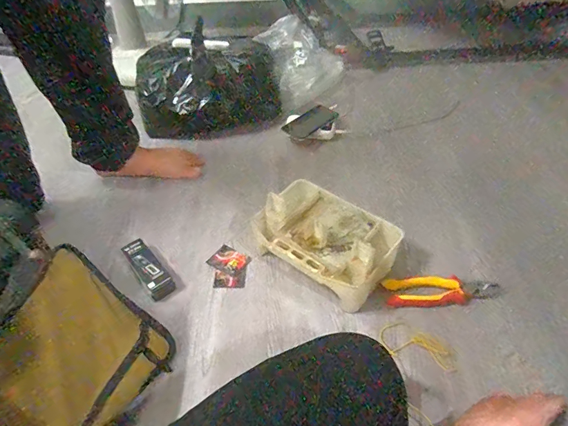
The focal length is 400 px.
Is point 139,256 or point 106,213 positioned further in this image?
point 106,213

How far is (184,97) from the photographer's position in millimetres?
1018

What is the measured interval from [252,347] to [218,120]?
0.598 metres

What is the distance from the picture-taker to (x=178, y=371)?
0.620 meters

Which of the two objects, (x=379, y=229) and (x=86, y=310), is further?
(x=379, y=229)

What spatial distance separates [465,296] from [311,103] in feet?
2.141

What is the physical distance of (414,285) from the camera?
714 mm

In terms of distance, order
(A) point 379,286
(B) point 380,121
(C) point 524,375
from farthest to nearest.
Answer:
(B) point 380,121
(A) point 379,286
(C) point 524,375

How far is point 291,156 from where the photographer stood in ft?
3.311

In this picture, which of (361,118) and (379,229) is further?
(361,118)

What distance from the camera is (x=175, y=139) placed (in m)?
1.009

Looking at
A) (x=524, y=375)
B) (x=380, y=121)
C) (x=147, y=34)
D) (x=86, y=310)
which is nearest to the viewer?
(x=86, y=310)

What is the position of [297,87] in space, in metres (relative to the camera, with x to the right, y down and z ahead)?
(0.038, -0.353, 1.122)

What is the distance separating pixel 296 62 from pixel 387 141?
14.47 inches

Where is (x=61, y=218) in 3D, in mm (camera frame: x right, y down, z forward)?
(-476, 13, 852)

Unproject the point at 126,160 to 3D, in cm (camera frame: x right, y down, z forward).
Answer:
(-36.8, -12.3, 93.0)

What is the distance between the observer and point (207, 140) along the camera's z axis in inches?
39.89

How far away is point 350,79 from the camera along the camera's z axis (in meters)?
1.231

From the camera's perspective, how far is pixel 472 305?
681mm

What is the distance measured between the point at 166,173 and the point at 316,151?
37.7 cm

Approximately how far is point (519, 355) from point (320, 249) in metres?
0.353

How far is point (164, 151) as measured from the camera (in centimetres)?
96.7

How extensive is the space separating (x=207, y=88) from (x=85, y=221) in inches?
17.30
